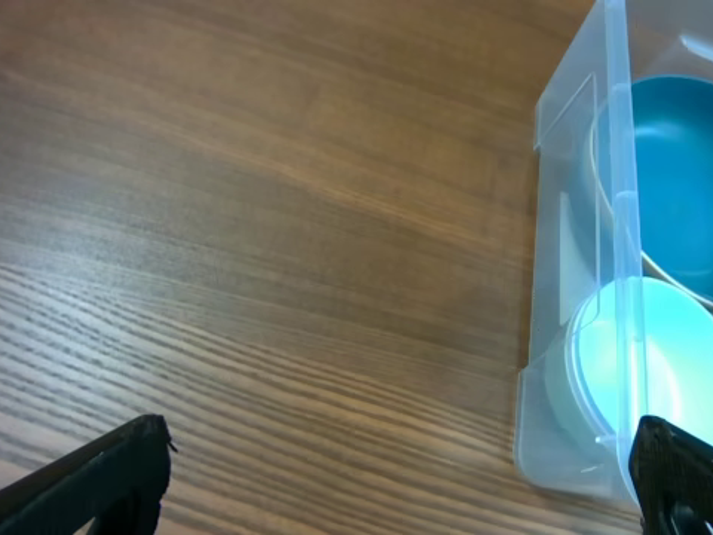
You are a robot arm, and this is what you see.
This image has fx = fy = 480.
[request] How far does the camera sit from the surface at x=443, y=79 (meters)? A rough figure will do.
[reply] Approximately 0.43 m.
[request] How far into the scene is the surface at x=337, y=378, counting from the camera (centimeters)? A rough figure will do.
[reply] About 31 cm from the camera.
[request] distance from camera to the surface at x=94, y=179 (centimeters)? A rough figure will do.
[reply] I'd say 33 cm.
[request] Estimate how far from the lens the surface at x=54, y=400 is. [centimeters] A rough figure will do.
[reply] Looks like 28 cm.
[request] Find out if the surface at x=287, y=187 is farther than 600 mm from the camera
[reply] No.
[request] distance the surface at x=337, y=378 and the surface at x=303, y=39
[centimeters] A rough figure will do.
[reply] That's roughly 29 cm.
